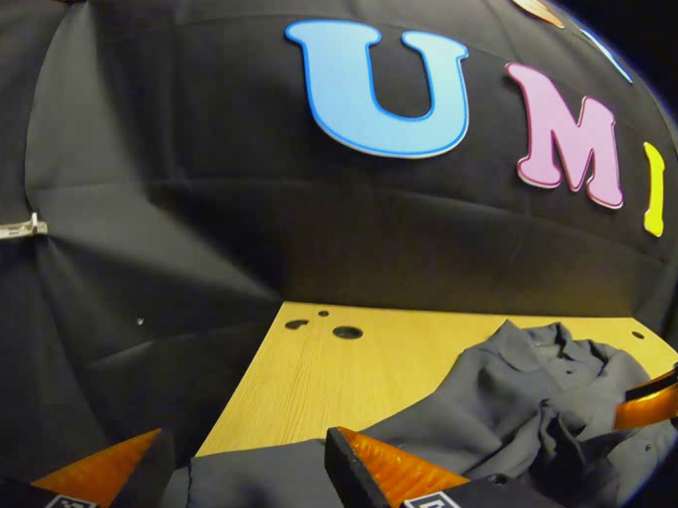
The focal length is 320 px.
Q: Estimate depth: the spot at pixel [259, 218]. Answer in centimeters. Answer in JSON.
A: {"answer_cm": 56.7}
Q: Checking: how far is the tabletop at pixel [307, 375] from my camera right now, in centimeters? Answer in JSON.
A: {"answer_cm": 40.1}
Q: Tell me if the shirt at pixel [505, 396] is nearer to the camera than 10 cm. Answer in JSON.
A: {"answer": false}
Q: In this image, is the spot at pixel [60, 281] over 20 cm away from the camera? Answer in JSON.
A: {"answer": true}
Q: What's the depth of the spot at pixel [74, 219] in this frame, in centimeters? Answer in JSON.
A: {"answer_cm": 41.0}
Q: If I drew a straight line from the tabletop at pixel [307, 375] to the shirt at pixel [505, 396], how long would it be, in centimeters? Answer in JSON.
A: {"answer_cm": 27.4}
